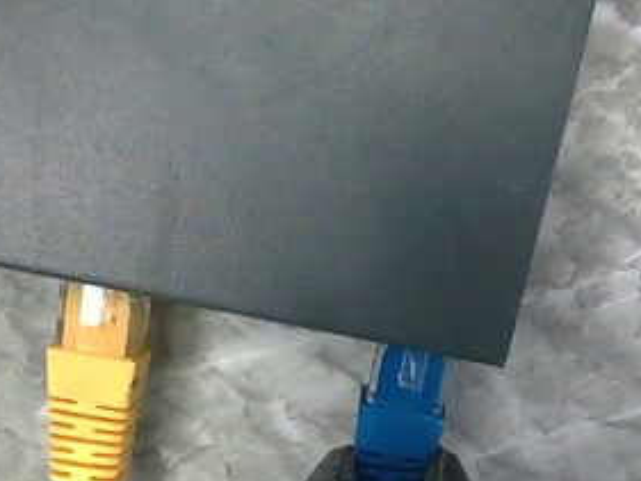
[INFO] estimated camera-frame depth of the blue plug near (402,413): 5.2 in
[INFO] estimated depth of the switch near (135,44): 4.7 in
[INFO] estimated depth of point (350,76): 4.6 in
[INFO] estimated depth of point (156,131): 4.8 in
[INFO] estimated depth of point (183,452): 6.0 in
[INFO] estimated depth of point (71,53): 4.8 in
